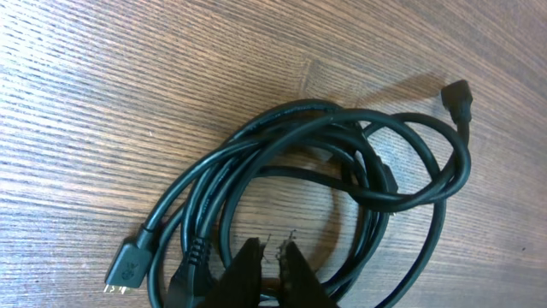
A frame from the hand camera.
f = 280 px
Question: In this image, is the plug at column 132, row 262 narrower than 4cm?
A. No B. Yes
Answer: B.

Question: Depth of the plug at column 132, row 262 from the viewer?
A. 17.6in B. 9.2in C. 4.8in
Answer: C.

